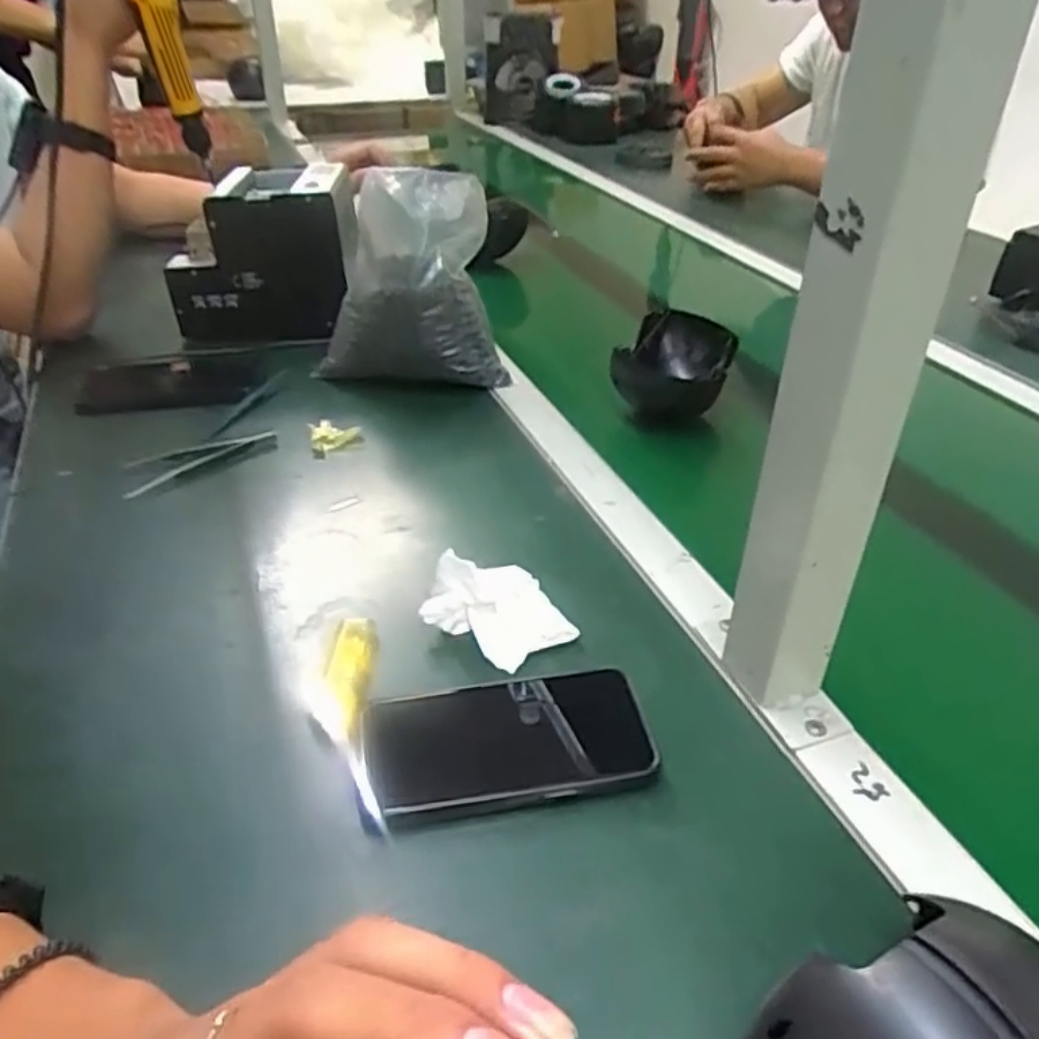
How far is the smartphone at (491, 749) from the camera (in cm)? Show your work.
Opposite edges: (359, 788), (653, 741)
True size across the line of sight ≈ 15.2 cm
Size in pixels = sqrt((653 - 359)^2 + (788 - 741)^2) = 298 px
Focal length ≈ 810 px
Depth = focal length * true size / size in pixels = 810 * 15.2 / 298 = 41.3 cm
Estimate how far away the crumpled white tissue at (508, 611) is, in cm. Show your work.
Opposite edges: (441, 554), (577, 639)
True size across the line of sight ≈ 9.4 cm
Size in pixels = sqrt((577 - 441)^2 + (639 - 554)^2) = 160 px
Depth = focal length * true size / size in pixels = 810 * 9.4 / 160 = 47.6 cm
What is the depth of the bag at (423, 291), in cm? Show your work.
Opposite edges: (412, 166), (412, 382)
True size across the line of sight ≈ 19.8 cm
Size in pixels = 382 - 166 = 216 px
Depth = focal length * true size / size in pixels = 810 * 19.8 / 216 = 74.2 cm
